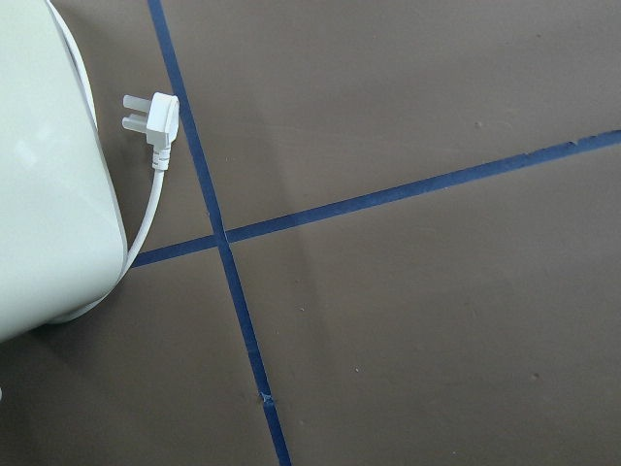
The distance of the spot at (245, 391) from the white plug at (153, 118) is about 22.1 cm.
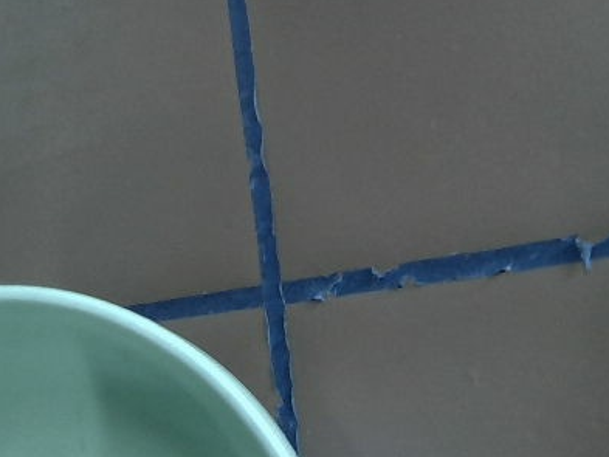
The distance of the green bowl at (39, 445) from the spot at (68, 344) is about 3.1 cm.
